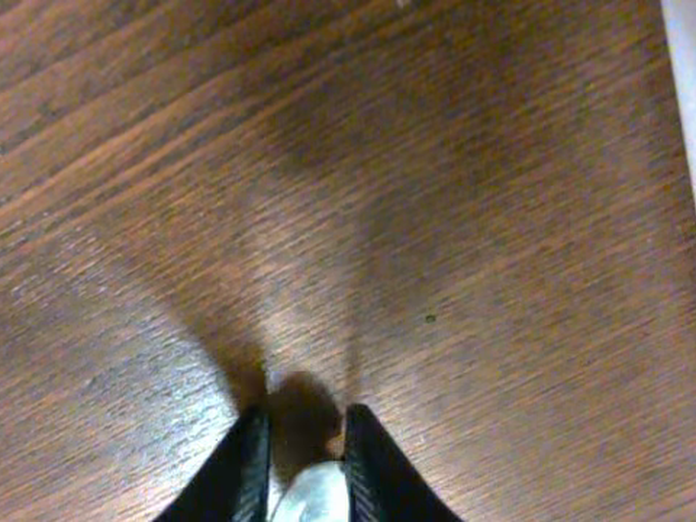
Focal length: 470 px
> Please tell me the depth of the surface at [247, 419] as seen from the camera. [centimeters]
8.2
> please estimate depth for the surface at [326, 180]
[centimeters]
7.5
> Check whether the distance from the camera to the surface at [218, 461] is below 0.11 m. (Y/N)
Y
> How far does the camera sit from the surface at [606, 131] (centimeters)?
8.1
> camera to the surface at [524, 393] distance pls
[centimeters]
10.6
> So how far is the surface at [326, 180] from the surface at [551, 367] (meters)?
0.066
